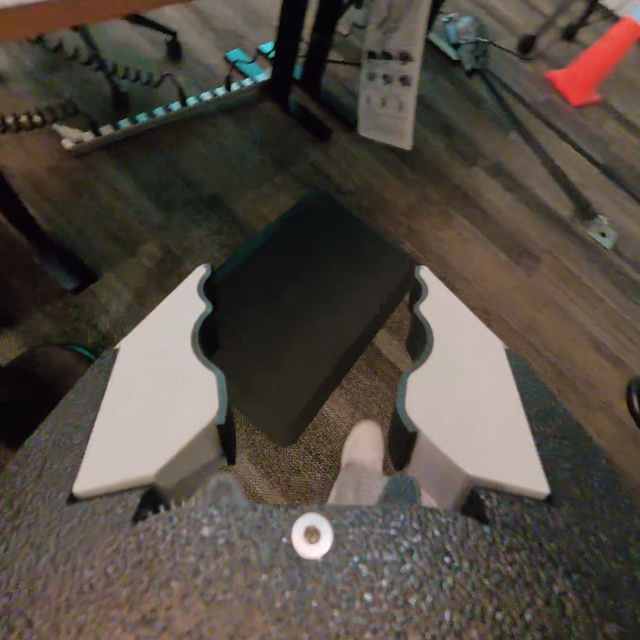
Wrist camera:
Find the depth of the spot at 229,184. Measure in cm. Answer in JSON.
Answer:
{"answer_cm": 116.7}
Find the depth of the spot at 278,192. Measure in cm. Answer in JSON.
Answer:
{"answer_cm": 121.4}
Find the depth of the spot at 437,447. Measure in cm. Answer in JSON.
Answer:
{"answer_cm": 6.8}
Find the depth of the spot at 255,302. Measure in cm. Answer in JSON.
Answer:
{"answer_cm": 102.6}
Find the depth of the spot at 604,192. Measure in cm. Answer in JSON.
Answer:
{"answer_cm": 183.9}
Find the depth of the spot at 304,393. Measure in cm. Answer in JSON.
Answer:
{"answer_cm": 97.3}
